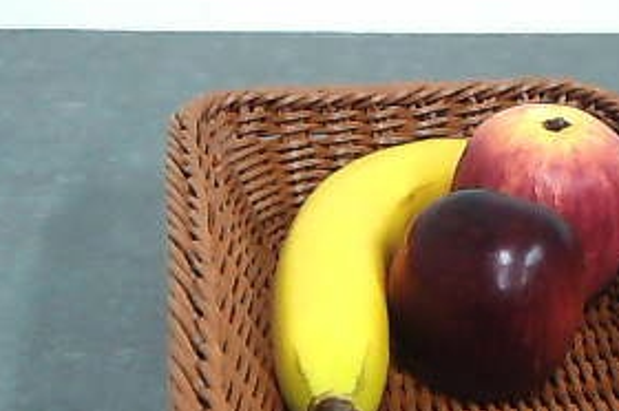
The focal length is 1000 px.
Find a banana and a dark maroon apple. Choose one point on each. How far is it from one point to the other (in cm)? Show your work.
Banana: pixel (350, 222), depth: about 34.7 cm
Dark maroon apple: pixel (489, 264), depth: about 30.1 cm
Offset across the image: about 4.5 cm
Depth offset = 34.7 - 30.1 = 4.6 cm
Distance = sqrt(offset across the image^2 + depth offset^2) = sqrt(4.5^2 + 4.6^2) = 6.4 cm
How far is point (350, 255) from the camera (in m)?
0.329
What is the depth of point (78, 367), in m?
0.357
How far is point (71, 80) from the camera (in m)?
0.612
